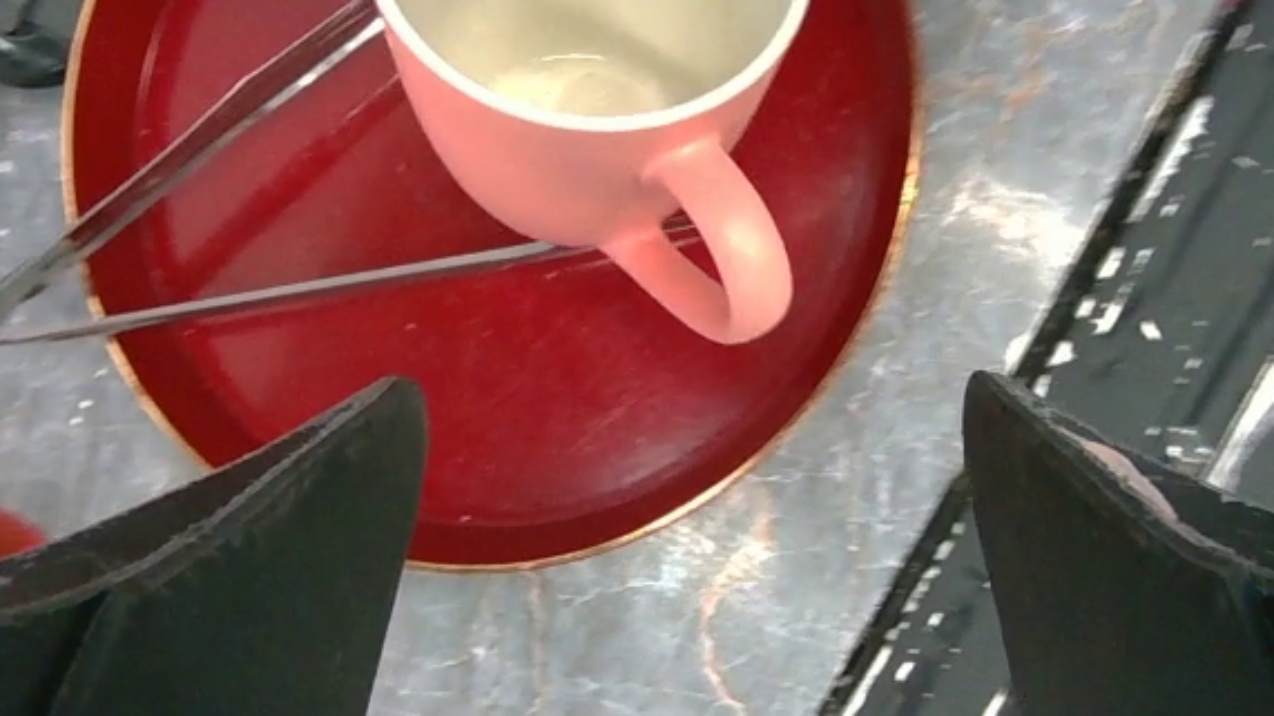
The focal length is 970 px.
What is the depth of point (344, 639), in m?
0.115
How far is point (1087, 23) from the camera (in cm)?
31.9
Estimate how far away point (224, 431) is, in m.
0.341
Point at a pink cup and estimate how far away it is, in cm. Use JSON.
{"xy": [585, 52], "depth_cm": 24.5}
